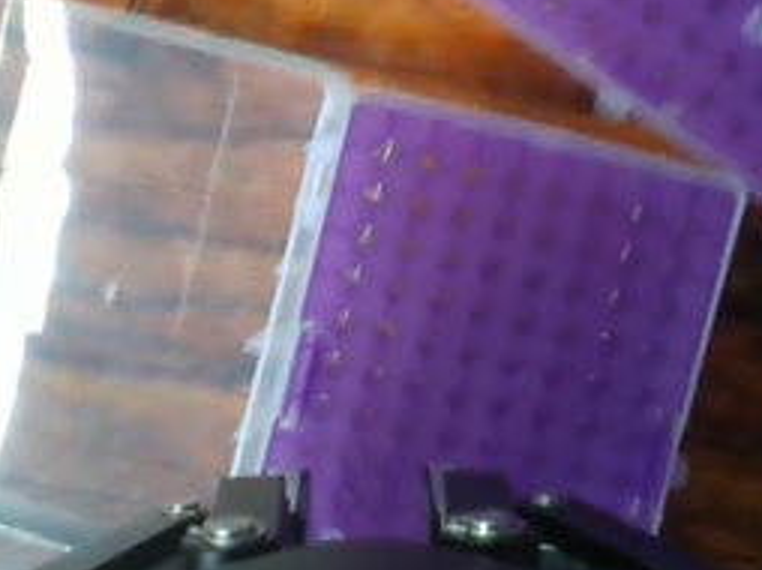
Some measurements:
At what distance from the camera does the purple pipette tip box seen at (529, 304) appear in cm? 27.1
